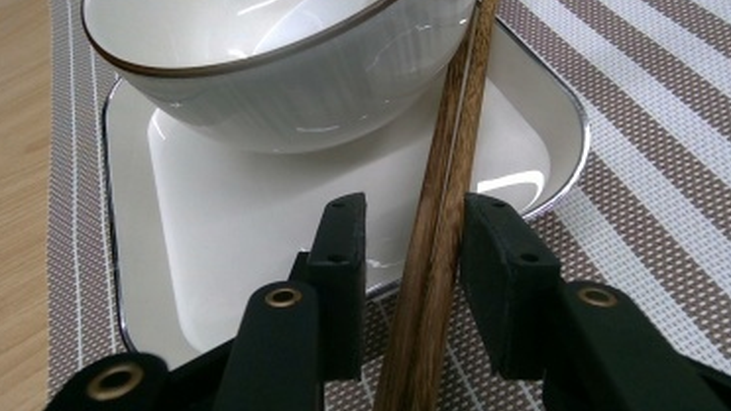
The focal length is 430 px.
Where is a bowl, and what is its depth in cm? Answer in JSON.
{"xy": [281, 58], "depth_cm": 8.8}
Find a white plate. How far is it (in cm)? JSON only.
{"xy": [219, 207], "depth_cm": 16.1}
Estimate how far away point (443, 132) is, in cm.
12.1
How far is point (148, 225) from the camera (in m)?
0.158
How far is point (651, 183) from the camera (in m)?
0.129
